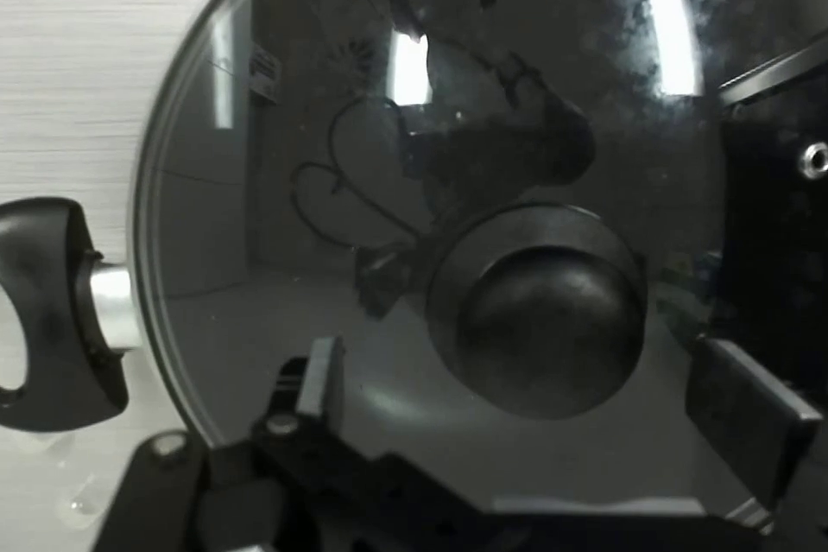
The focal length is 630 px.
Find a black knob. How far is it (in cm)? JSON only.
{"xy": [537, 291], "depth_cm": 14.9}
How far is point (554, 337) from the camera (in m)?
0.150
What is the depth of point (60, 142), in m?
0.298
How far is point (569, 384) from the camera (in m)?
0.151
